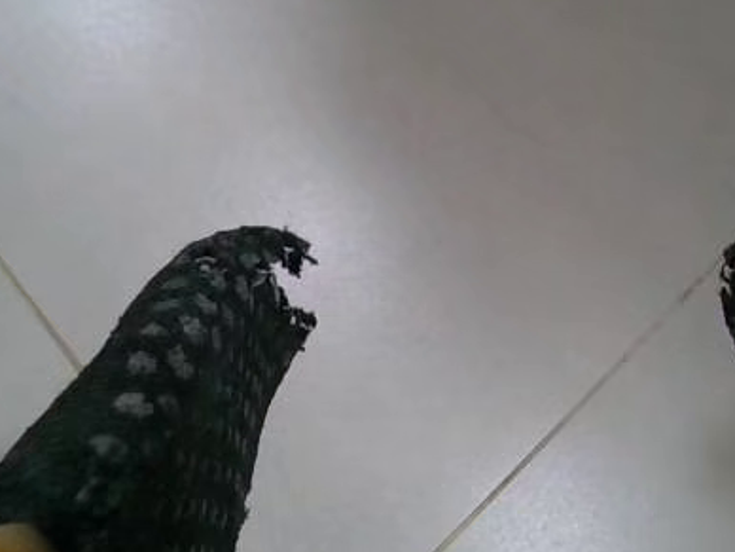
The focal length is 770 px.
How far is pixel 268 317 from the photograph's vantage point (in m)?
0.092

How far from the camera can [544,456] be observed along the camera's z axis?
0.494 meters

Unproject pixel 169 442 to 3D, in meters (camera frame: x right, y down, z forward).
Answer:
(-0.016, 0.014, 0.068)

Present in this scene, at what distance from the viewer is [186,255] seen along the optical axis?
0.306 feet

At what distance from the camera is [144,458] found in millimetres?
65

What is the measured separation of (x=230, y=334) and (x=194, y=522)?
0.061 ft

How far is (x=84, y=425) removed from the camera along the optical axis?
0.066 meters

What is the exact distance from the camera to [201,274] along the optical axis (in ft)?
0.281

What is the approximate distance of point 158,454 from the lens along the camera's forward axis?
0.067m

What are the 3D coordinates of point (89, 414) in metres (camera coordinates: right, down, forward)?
(-0.022, 0.011, 0.067)

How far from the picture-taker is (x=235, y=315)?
84 millimetres

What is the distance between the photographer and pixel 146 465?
2.56 inches

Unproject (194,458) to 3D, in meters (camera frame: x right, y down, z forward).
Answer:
(-0.015, 0.016, 0.071)
